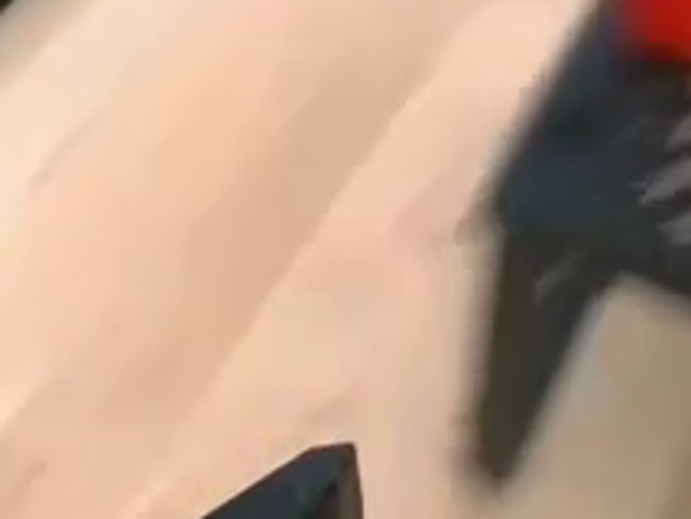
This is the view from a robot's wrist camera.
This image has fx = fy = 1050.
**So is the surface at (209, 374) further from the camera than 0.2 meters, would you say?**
yes

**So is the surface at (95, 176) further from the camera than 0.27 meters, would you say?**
yes

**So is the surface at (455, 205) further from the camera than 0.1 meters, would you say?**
yes

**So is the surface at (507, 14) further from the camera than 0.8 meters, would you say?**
no

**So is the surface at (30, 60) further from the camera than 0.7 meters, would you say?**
no

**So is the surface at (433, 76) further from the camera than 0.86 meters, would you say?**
no

